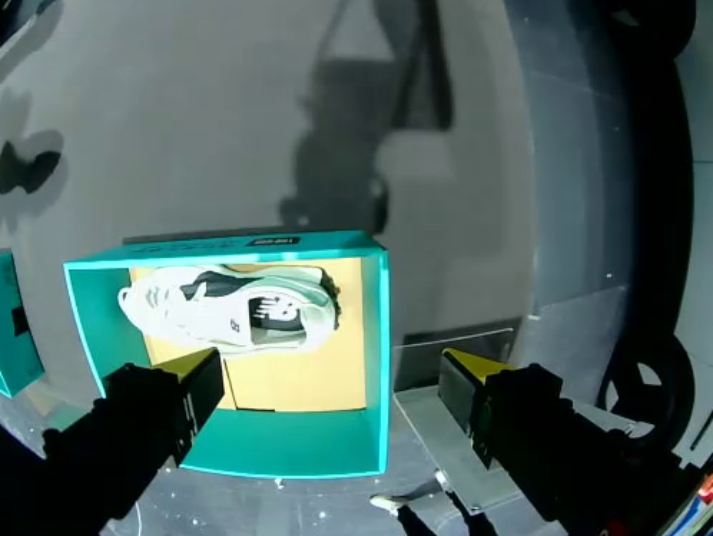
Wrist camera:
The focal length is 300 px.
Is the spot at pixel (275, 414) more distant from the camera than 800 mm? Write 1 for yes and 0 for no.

0

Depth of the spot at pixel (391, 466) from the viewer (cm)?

51.3

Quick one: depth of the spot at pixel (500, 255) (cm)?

43.2

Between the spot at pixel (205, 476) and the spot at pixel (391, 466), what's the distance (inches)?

15.8

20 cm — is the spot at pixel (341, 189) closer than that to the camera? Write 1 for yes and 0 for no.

0

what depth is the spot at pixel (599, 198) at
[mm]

1266

